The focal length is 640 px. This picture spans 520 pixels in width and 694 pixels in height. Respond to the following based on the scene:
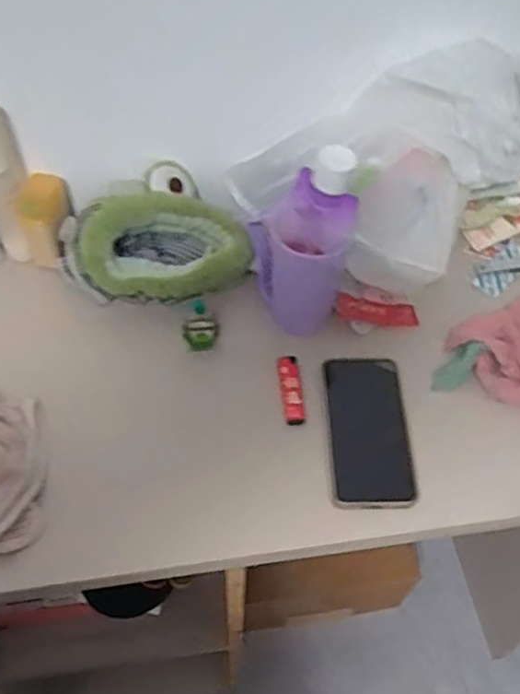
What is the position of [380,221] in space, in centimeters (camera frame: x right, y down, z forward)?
(11.9, -11.6, 68.6)

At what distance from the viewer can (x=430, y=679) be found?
1.12 metres

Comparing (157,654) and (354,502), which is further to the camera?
(157,654)

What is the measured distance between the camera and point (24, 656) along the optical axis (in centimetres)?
75.9

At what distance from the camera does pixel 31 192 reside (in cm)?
71.2

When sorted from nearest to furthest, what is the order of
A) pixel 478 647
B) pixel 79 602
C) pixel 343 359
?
pixel 343 359 → pixel 79 602 → pixel 478 647

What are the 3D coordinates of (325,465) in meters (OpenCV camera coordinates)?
(0.060, 0.113, 0.585)

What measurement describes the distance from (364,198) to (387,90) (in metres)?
0.10

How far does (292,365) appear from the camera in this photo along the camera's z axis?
65.1cm

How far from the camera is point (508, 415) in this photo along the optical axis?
625 mm

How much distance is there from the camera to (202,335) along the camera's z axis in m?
0.66

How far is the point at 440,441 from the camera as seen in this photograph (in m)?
0.60

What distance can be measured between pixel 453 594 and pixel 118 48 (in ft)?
3.50

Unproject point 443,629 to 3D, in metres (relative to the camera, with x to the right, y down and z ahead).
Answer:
(0.357, 0.548, 1.173)

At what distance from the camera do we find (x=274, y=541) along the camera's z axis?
0.54 m

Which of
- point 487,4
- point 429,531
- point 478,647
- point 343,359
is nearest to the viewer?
point 429,531

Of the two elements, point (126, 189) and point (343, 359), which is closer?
point (343, 359)

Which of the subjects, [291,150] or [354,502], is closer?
[354,502]

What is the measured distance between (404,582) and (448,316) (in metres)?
0.62

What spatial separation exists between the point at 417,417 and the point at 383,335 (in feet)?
0.35

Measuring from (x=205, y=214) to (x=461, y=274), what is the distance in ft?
0.94

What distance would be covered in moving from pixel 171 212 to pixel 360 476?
1.127 feet

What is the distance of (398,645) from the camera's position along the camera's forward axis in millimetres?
1148
